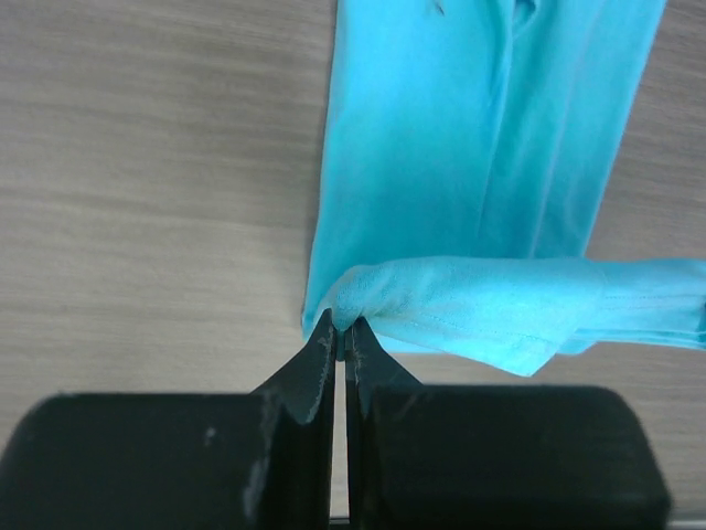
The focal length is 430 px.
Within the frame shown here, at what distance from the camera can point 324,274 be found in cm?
26.5

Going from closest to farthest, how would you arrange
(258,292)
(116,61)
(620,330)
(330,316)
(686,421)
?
(330,316) < (620,330) < (116,61) < (258,292) < (686,421)

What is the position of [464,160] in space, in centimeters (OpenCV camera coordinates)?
(6.6, -6.4, 25.9)

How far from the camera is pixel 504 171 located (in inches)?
10.42

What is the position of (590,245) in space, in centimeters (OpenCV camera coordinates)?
(16.5, -1.5, 30.0)

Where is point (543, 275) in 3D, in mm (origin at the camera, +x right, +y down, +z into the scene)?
(71, 3, 163)

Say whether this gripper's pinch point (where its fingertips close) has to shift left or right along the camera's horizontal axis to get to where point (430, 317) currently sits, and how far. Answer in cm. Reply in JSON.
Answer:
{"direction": "right", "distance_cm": 3.1}

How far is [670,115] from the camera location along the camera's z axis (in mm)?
280

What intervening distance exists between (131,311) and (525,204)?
0.822 ft

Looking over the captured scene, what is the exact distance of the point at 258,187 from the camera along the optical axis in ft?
0.816

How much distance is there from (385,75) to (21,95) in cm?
18.6

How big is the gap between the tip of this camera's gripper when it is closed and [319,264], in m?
0.118

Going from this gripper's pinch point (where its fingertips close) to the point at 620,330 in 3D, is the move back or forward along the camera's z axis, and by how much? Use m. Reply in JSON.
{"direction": "forward", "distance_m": 0.038}

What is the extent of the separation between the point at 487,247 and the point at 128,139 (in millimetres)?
218

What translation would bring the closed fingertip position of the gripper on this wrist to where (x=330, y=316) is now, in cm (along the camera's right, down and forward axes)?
(-0.4, -0.3, -1.4)

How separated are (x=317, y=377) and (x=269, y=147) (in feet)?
0.601

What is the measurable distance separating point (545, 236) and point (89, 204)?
0.276 meters

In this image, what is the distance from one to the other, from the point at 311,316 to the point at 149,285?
0.098 meters

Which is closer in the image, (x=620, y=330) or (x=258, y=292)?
(x=620, y=330)

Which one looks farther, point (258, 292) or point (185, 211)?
point (258, 292)

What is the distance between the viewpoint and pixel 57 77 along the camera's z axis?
0.704 ft

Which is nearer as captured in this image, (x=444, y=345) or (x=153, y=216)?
(x=444, y=345)

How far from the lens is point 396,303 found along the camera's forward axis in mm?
148

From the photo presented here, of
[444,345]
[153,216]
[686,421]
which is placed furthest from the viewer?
[686,421]

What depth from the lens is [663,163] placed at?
290mm

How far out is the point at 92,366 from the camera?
0.868ft

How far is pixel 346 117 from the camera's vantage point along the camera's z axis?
0.241m
